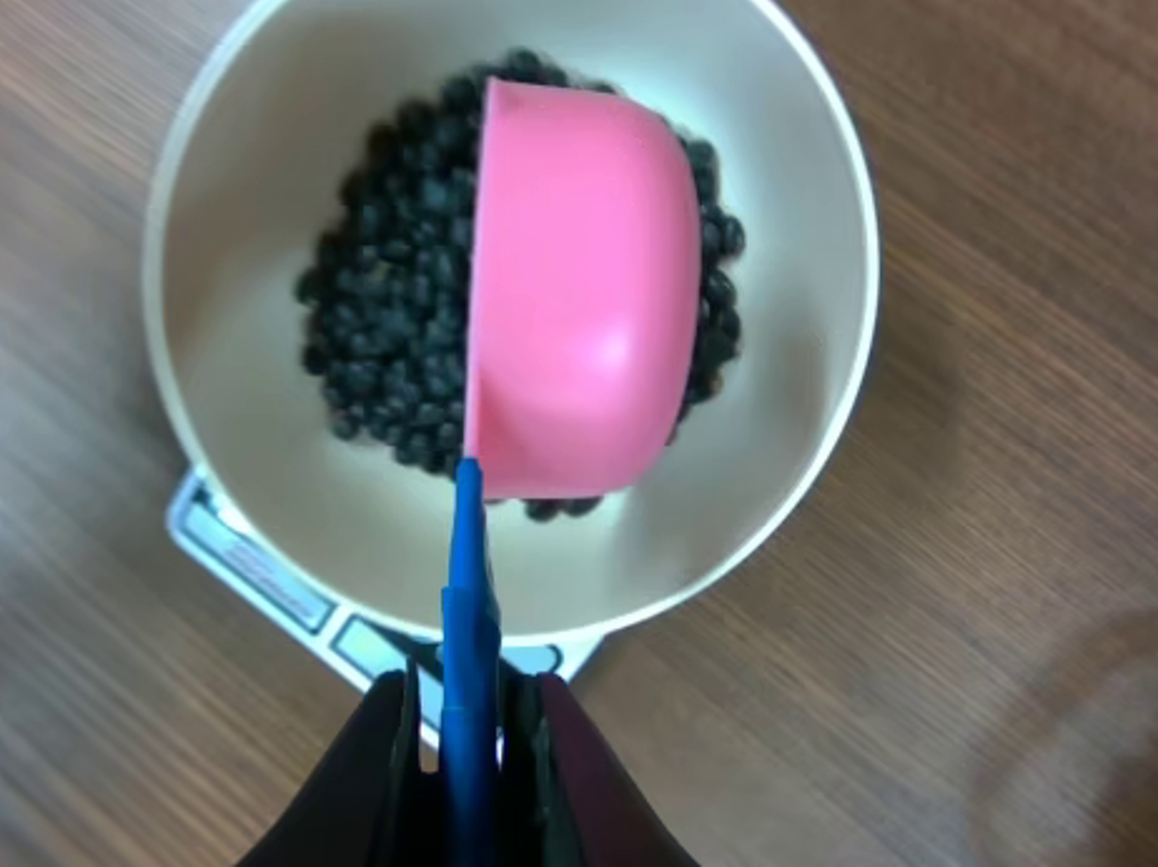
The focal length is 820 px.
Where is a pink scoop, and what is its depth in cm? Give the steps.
Pixel: (587, 229)
Edges: (574, 494), (595, 93)
Size in pixels = √((595 - 574)² + (494 - 93)²) = 402 px
Physical size ≈ 7.8 cm
Distance from the camera = focal length × physical size / size in pixels = 820 × 7.8 / 402 = 15.9 cm
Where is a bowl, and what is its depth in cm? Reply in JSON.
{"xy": [352, 38], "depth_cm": 20.9}
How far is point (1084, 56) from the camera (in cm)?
24.6
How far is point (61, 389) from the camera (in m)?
0.328
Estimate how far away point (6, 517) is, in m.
0.339
